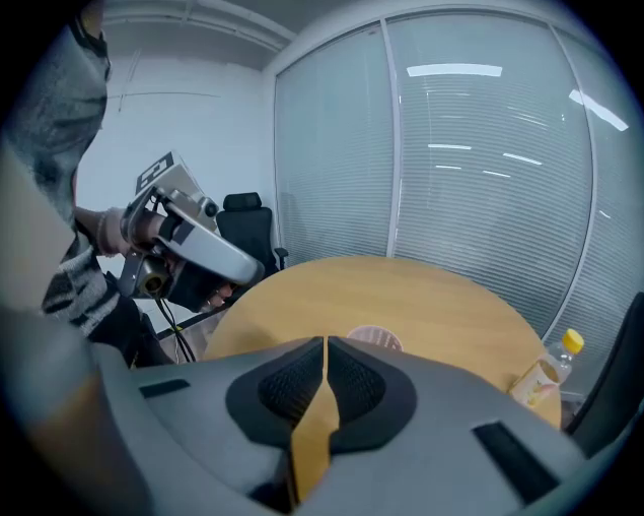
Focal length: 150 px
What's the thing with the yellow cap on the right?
A bottle

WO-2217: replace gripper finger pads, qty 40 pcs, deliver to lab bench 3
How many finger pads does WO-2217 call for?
WO-2217 calls for 40 pcs.

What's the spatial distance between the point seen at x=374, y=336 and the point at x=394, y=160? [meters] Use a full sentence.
The estimated distance from the point at x=394, y=160 to the point seen at x=374, y=336 is 0.840 m.

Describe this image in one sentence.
A wide-angle view over a gripper's dark jaws shows a round wooden table with a bottle and a pinkish round item on it, a person at left holding another device, and glass partitions with blinds behind.

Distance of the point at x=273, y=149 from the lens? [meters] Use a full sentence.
The camera is separated from the point at x=273, y=149 by 1.217 m.

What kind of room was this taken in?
An office or meeting room

